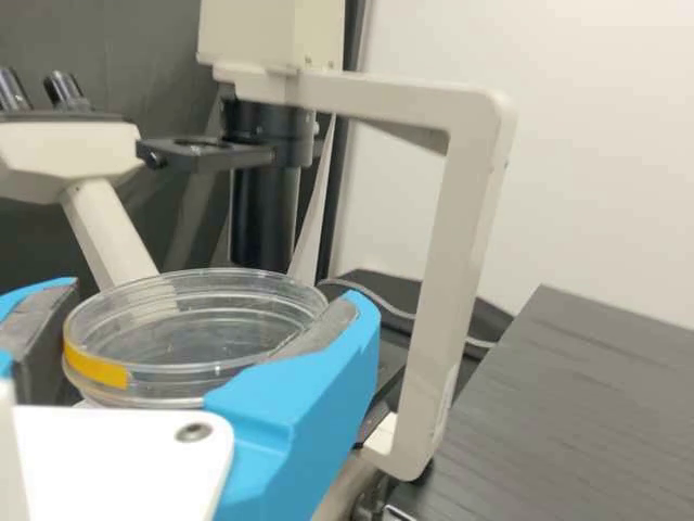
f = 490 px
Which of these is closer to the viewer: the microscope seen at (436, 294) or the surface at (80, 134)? The microscope seen at (436, 294) is nearer the lens.
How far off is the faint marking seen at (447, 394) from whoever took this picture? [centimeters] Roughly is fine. I'd say 28 cm.
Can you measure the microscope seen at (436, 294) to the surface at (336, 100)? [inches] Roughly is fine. roughly 5 in
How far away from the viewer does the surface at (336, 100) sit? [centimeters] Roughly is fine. It's about 26 cm away.
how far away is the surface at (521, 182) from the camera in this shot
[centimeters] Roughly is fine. About 95 cm.
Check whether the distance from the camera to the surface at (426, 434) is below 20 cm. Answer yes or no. no
